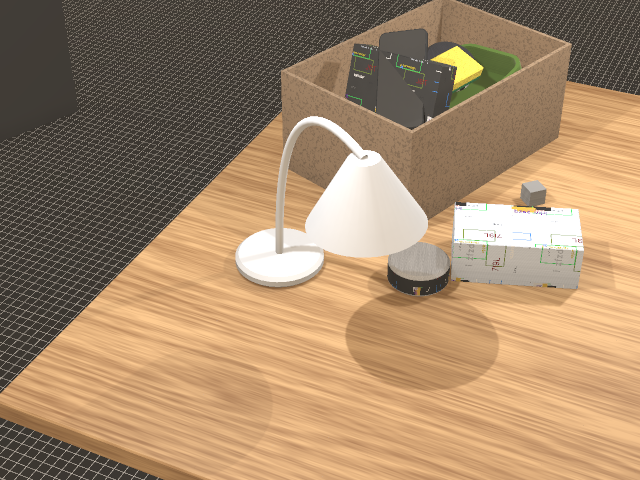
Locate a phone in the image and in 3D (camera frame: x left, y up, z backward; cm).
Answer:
(392, 83), at (-10.7, 23.1, -164.0)

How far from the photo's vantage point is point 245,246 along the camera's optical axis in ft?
5.133

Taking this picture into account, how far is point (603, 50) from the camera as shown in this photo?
12.129 feet

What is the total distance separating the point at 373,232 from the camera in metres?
1.285

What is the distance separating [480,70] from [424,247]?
0.356 meters

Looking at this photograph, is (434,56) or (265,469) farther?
(434,56)

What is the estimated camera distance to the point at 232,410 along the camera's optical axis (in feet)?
4.362

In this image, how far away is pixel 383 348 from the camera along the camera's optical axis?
4.652 ft

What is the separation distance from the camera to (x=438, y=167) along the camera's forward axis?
1604 mm

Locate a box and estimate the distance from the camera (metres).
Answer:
(516, 245), 1.483 metres

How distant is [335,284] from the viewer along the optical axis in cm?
152.4

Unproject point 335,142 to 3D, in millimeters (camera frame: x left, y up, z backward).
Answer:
(-23, 145, -1646)

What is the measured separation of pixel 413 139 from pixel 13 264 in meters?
1.539

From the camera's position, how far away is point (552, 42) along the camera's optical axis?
5.749 ft

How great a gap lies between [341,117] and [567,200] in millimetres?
372

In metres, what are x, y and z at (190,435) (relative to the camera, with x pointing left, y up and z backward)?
(0.151, -0.228, -1.297)

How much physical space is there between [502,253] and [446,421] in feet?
0.923

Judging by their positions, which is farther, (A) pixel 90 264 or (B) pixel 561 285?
(A) pixel 90 264

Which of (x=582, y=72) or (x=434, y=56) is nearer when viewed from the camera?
(x=434, y=56)
